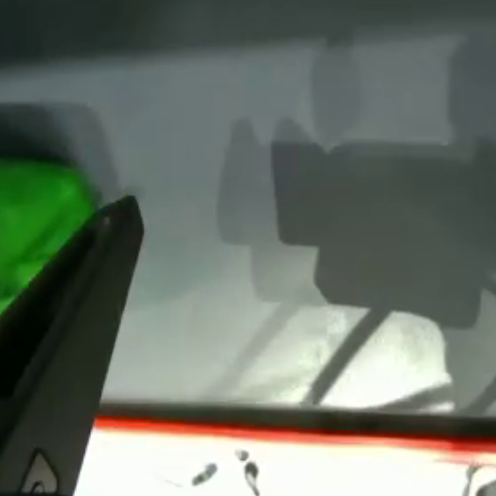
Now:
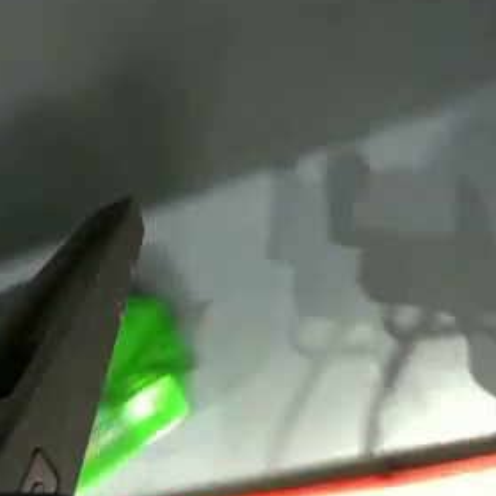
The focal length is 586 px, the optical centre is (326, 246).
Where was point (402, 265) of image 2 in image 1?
[375, 206]
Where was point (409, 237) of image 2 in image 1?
[392, 174]
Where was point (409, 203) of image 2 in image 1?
[402, 133]
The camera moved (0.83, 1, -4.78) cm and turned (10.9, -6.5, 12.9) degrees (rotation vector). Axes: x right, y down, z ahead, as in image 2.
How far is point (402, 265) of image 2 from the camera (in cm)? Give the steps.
In image 1: (375, 206)
Lens distortion: small
Without the rotation = (375, 206) rotated by (-10.9, 6.5, -12.9) degrees = (445, 300)
Parallax in x = 445 - 402 = 43 px
Pixels from centre = 445 - 326 = 119 px
Depth = (focal length × move right - pixels from centre × move ahead) / parallax = (586 × 0.83 - 119 × (-4.78)) / 43 = (486.38 - (-568.82)) / 43 = 1055.2 / 43 = 24.5 cm
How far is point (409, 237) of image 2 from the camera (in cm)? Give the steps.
In image 1: (392, 174)
Lens distortion: small
Without the rotation = (392, 174) rotated by (-10.9, 6.5, -12.9) degrees = (454, 264)
Parallax in x = 454 - 409 = 45 px
Pixels from centre = 454 - 326 = 128 px
Depth = (focal length × move right - pixels from centre × move ahead) / parallax = (586 × 0.83 - 128 × (-4.78)) / 45 = (486.38 - (-611.84)) / 45 = 1098.22 / 45 = 24.4 cm
